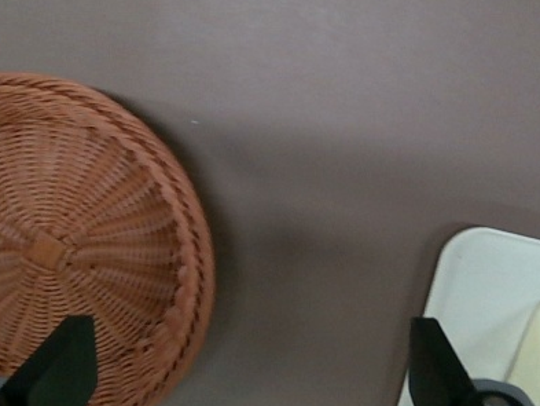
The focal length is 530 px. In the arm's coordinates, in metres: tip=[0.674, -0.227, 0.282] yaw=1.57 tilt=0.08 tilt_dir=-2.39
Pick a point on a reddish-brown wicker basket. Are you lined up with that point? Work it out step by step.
Reddish-brown wicker basket: pixel (19, 205)
Where the gripper would land: (298, 179)
Error right in the picture ≈ -0.233 m
Error up in the picture ≈ -0.020 m
Picture right, in the arm's axes = (cos(yaw), sin(yaw)) = (cos(1.57), sin(1.57)) = (0.001, 1.000)
Picture up, in the arm's axes = (-sin(yaw), cos(yaw)) = (-1.000, 0.001)
Move = error right * picture right + error up * picture up = -0.233 * (0.001, 1.000) + (-0.020) * (-1.000, 0.001) = (0.020, -0.233) m
Target = tip + move = (0.674, -0.227) + (0.020, -0.233) = (0.694, -0.460) m
Distance to move = sqrt(0.020^2 + (-0.233)^2) = 0.234 m
Lined up (within 0.02 m)? 0.234 >= 0.02, so no
